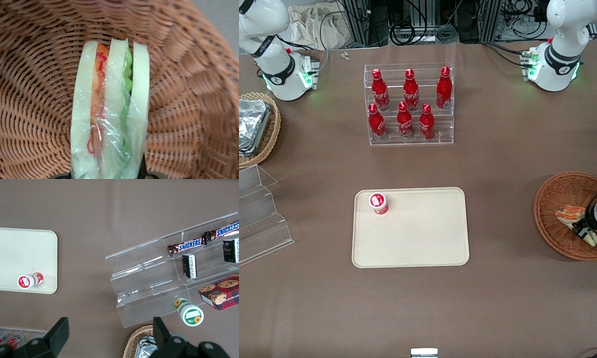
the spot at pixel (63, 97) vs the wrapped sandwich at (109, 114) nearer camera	The wrapped sandwich at (109, 114).
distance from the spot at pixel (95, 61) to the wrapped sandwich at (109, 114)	3.7 centimetres.
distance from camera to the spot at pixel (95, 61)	14.5 centimetres.
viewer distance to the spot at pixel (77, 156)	12.8 centimetres.
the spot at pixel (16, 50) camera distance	21.8 centimetres.
